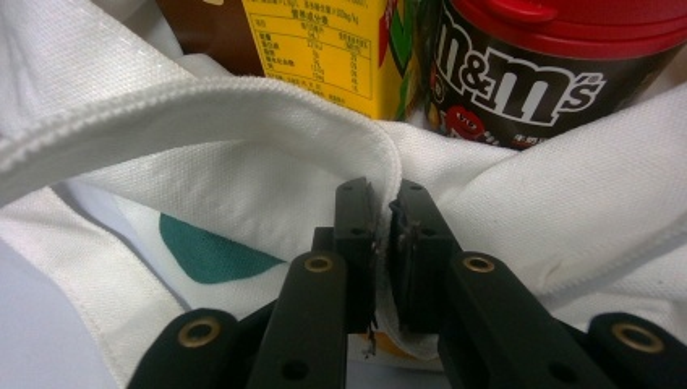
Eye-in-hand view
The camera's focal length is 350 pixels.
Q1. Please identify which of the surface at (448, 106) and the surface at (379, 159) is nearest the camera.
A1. The surface at (379, 159).

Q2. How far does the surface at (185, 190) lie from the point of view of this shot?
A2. 9.6 centimetres.

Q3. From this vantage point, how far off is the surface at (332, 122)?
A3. 8.7 centimetres.

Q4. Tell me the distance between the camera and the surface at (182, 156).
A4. 9.2 centimetres.

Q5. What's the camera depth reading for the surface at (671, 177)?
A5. 8.6 centimetres.

